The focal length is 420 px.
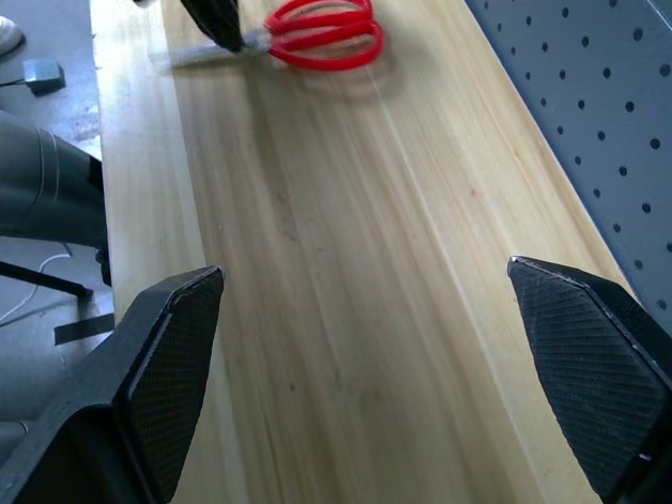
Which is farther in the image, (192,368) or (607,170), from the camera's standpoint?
(607,170)

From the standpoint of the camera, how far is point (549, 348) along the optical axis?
0.09m

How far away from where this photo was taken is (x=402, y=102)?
0.950ft

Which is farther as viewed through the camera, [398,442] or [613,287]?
[398,442]

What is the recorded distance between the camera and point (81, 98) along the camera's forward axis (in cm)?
111.9

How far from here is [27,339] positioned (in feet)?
2.89

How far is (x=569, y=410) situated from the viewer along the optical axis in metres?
0.08

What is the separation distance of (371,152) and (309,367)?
140 mm

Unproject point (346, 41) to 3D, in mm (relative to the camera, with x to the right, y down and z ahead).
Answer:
(8, -157, 311)

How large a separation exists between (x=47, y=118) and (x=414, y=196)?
1.21 meters

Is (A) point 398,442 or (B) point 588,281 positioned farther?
(A) point 398,442

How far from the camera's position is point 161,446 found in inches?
2.64

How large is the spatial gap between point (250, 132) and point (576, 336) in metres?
0.24

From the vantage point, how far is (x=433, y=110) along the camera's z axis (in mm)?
287

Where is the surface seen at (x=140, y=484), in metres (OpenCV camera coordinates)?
(-0.030, 0.036, 0.064)

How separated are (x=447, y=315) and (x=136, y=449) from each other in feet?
0.64

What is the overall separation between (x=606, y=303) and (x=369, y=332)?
0.16 metres

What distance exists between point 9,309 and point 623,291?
1.13m

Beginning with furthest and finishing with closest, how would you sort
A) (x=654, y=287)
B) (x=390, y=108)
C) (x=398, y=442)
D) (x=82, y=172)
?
(x=82, y=172)
(x=390, y=108)
(x=654, y=287)
(x=398, y=442)

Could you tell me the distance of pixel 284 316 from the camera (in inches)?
8.98

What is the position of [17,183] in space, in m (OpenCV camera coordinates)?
(-0.253, -0.054, 0.327)

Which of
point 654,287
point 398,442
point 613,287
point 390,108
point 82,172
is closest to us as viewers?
point 613,287

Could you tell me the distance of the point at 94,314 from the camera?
0.90 meters
